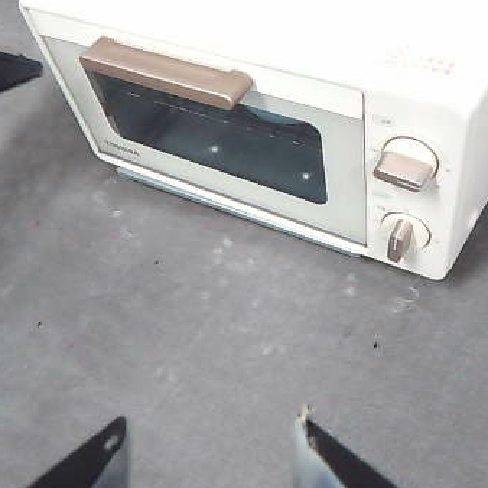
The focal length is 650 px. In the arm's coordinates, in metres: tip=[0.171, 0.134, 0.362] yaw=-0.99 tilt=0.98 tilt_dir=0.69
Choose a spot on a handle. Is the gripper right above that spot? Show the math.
Handle: at (189, 80)
Where the gripper would land: below the image
Gap right in the image ≈ -0.039 m
Gap up in the image ≈ 0.318 m
Image right, in the arm's axes = (cos(yaw), sin(yaw)) = (cos(-0.99), sin(-0.99)) = (0.549, -0.836)
Image up, in the arm's axes = (-sin(yaw), cos(yaw)) = (0.836, 0.549)
Move = gap right * image right + gap up * image up = -0.039 * (0.549, -0.836) + 0.318 * (0.836, 0.549) = (0.244, 0.207) m
Goal = tip + move = (0.171, 0.134) + (0.244, 0.207) = (0.415, 0.341) m
Distance to move = sqrt(0.244^2 + 0.207^2) = 0.320 m
Lined up (within 0.02 m)? 0.320 >= 0.02, so no
